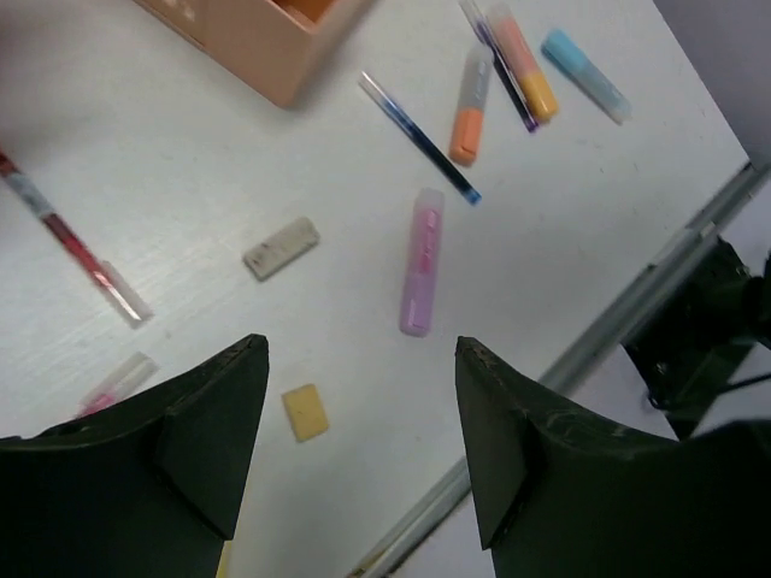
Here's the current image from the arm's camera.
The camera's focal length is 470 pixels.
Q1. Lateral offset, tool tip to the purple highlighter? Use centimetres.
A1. 3.8 right

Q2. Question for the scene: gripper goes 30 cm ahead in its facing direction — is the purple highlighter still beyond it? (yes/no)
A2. no

